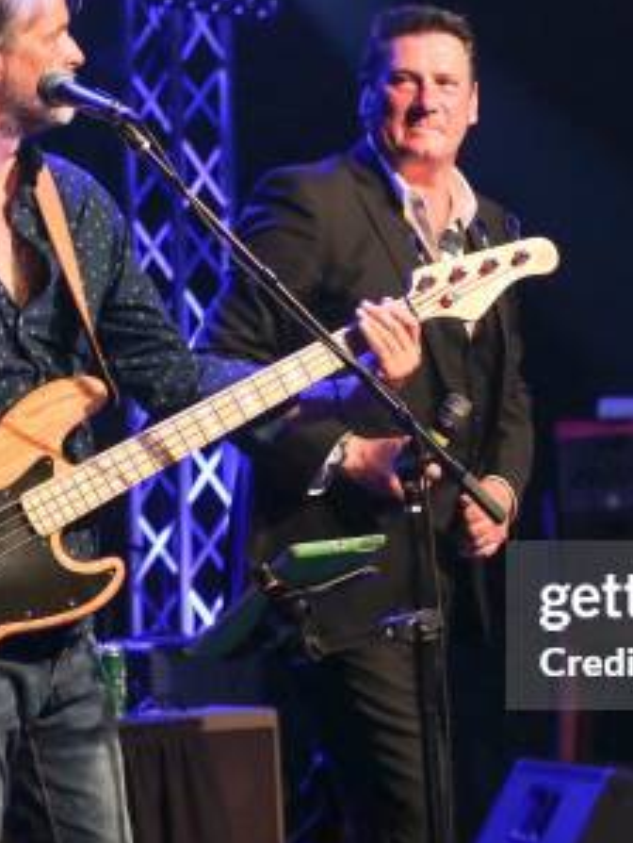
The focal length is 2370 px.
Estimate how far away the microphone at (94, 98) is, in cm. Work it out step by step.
Edges: (40, 85), (141, 119)
True size parallel to the image plane ≈ 18.5 cm
Apparent size = sqrt((141 - 40)^2 + (119 - 85)^2) = 107 px
Depth = focal length * true size / apparent size = 2370 * 18.5 / 107 = 409.8 cm
